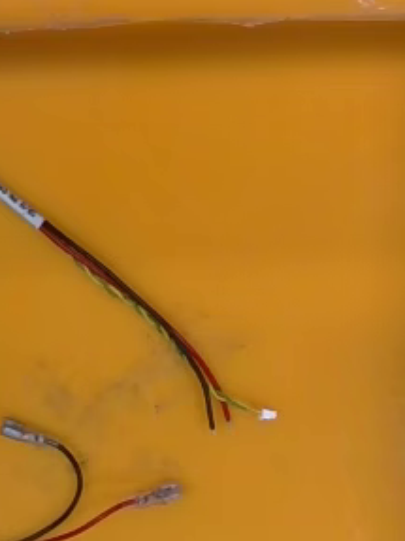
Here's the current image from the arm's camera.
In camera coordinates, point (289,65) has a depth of 0.236 m.
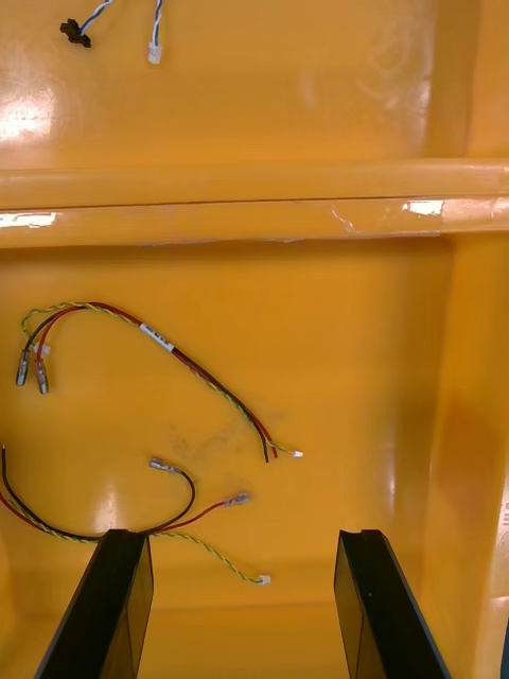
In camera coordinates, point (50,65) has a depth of 0.213 m.
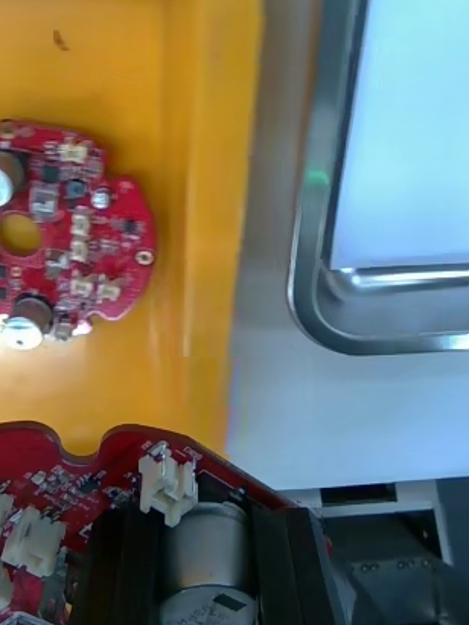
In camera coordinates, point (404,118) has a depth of 0.231 m.
